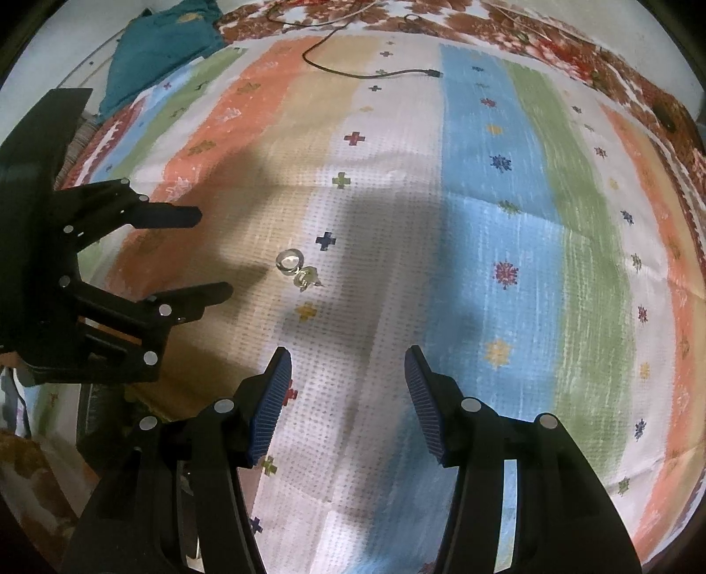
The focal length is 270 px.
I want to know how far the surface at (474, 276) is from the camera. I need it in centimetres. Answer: approximately 18.1 centimetres
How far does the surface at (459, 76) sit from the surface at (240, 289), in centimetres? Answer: approximately 38.9 centimetres
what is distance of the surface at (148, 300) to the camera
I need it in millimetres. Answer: approximately 109 millimetres
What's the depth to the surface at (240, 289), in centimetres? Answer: approximately 20.0 centimetres
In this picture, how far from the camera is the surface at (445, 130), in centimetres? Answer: approximately 23.1 centimetres
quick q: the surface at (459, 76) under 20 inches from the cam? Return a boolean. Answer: true
